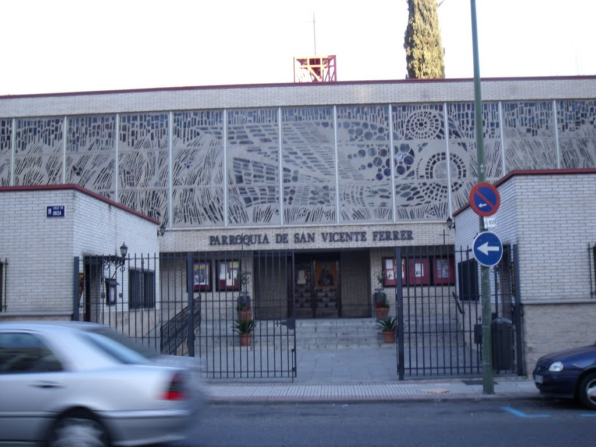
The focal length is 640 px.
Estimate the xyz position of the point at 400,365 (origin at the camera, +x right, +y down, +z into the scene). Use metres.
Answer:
(2.10, 2.90, 13.06)

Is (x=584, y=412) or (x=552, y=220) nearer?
(x=584, y=412)

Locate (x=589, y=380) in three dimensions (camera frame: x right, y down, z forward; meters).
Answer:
(4.48, 2.42, 9.81)

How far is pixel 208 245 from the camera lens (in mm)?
23797

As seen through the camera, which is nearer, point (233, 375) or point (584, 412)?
point (584, 412)

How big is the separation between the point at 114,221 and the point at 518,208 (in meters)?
9.88

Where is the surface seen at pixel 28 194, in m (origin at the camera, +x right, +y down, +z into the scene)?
(-5.79, -0.63, 13.69)

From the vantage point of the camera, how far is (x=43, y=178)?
2433 centimetres

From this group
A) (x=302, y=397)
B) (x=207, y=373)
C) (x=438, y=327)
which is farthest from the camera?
(x=438, y=327)

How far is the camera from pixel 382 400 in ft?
36.6

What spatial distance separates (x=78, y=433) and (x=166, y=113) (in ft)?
63.8

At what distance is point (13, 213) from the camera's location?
44.8ft

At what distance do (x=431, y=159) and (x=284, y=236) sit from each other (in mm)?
6198

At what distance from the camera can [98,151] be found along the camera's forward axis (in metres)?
24.3

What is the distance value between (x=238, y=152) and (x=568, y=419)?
16985 millimetres

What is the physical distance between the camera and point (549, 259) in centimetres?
1287

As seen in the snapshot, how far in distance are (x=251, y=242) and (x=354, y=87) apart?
6980 mm

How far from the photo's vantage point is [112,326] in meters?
15.3

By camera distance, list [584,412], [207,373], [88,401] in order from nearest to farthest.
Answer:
[88,401] → [584,412] → [207,373]

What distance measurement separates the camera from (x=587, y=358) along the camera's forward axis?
9836mm

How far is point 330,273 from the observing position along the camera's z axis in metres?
25.6

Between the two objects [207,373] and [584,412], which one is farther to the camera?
[207,373]

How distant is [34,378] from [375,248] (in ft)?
60.9
